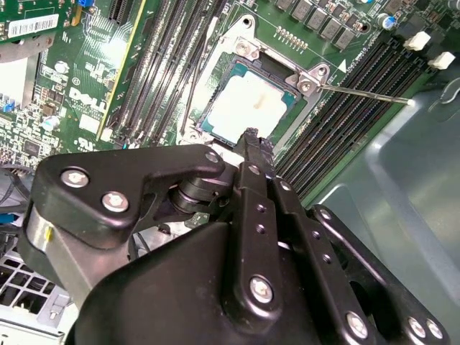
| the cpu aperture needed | 4.3 centimetres |
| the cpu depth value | 18.9 centimetres |
